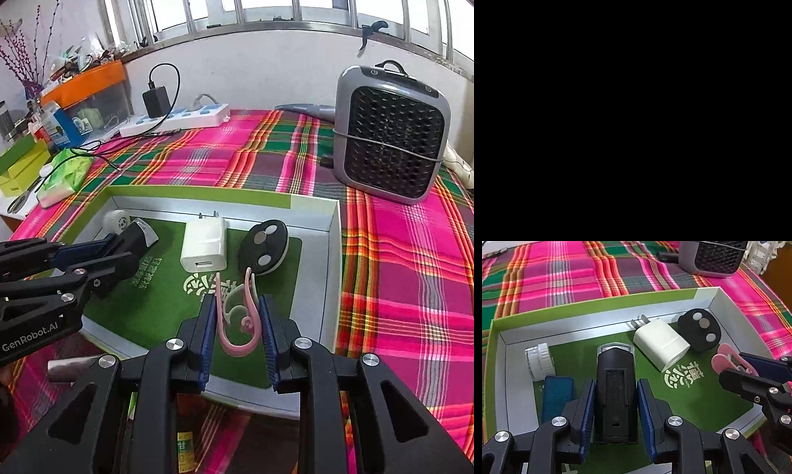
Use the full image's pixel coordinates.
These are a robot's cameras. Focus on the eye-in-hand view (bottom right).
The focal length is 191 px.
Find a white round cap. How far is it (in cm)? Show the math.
Location: (539, 360)
Edges: (534, 345), (545, 377)
Span in pixels = √((545 − 534)² + (377 − 345)²) = 34 px
True span ≈ 2.4 cm
Distance = focal length × true span / span in pixels = 191 × 2.4 / 34 = 13.5 cm
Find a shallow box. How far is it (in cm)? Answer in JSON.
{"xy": [584, 307], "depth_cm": 15.8}
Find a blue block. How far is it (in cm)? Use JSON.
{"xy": [556, 397], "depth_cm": 12.1}
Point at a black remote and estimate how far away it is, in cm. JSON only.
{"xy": [700, 329], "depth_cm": 17.0}
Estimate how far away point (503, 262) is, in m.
0.252
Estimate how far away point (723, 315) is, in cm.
19.6
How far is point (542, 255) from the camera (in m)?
0.268
